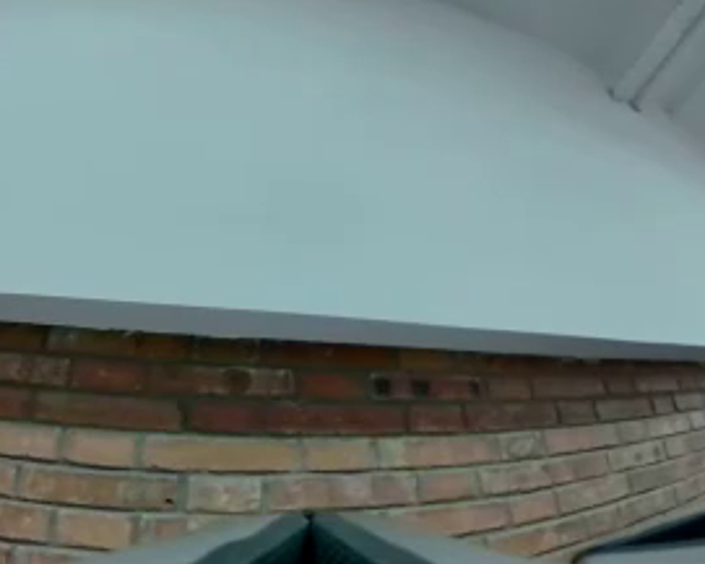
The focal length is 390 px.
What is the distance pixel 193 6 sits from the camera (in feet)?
3.09

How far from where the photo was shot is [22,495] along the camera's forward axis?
0.38m

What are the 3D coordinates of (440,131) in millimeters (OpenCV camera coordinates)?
(209, -353, 902)

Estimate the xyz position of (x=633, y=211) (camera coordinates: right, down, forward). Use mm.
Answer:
(843, -224, 1073)

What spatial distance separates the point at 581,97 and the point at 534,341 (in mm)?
1356

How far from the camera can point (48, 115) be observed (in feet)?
1.88

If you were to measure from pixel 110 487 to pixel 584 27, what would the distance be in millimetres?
2550

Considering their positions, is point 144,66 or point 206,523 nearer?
point 206,523

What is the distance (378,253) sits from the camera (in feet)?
2.03

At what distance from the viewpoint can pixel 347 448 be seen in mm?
571

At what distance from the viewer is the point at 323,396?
0.61 metres

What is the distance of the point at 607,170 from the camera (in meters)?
1.16

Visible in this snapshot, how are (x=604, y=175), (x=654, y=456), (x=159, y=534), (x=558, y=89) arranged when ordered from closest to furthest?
(x=159, y=534), (x=654, y=456), (x=604, y=175), (x=558, y=89)

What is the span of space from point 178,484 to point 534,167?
1.04m

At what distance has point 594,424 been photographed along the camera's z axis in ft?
2.49

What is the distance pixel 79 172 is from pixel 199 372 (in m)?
0.37

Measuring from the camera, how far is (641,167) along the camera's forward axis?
4.342 ft

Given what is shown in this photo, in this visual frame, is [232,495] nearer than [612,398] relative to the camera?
Yes

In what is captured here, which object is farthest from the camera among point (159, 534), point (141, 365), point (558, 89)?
point (558, 89)

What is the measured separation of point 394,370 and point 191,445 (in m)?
0.36

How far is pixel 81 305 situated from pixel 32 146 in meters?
0.33

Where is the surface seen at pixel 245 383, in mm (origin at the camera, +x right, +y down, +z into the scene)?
(-164, 157, 577)

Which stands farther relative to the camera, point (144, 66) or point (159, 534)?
point (144, 66)
